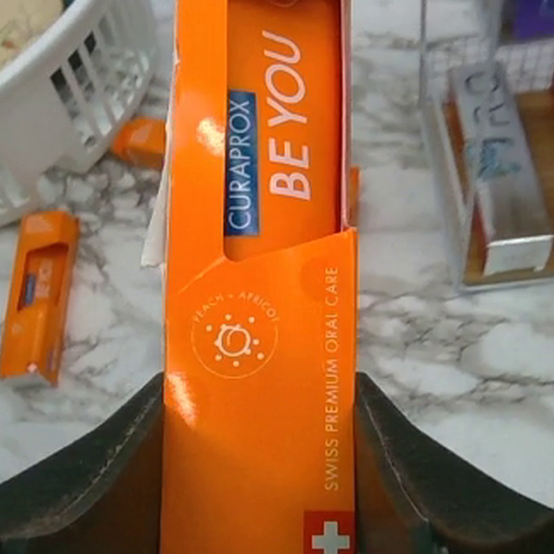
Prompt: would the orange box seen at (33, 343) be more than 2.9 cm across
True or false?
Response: True

